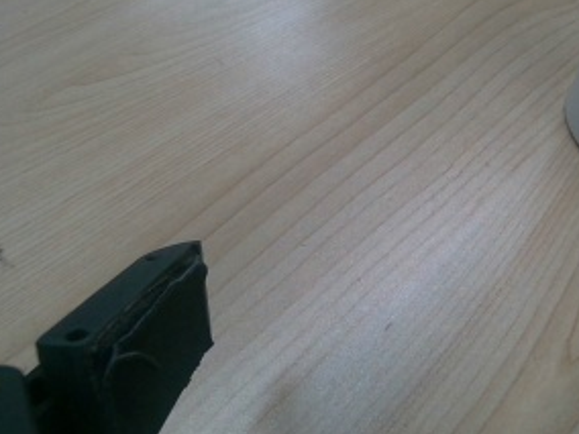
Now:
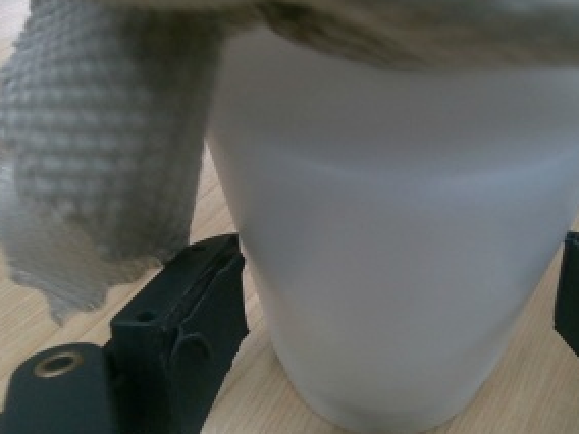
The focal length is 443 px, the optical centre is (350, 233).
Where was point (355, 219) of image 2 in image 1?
out of view
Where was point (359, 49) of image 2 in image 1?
out of view
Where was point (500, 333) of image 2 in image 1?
out of view
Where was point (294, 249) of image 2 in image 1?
out of view
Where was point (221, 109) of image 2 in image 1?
out of view
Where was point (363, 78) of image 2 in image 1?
out of view
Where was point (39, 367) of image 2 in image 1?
on the gripper
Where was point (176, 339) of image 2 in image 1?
on the gripper
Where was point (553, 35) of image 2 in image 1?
out of view
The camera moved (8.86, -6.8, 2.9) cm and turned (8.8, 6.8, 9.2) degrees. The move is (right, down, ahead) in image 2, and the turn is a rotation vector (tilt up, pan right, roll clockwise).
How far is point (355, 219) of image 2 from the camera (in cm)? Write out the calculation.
In image 1: out of view, so can't triangulate
Depth by eye ≈ 6.1 cm
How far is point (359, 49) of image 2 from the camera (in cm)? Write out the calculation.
In image 1: out of view, so can't triangulate
Depth by eye ≈ 5.0 cm
